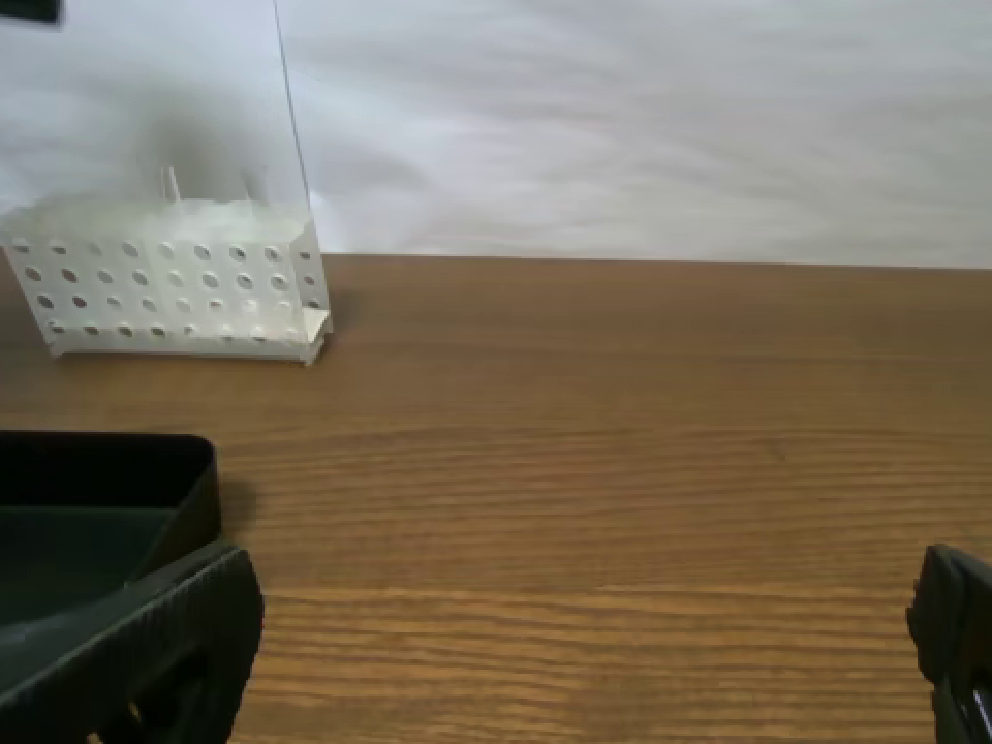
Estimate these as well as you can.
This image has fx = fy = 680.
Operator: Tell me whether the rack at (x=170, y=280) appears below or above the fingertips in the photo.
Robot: above
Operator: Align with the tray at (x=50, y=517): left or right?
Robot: left
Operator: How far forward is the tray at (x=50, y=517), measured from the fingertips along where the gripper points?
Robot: 15.1 centimetres
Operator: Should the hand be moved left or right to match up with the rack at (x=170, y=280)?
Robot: left
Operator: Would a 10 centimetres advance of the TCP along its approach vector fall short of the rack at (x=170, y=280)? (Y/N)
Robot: Y
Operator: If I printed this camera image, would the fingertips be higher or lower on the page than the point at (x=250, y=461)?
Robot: lower
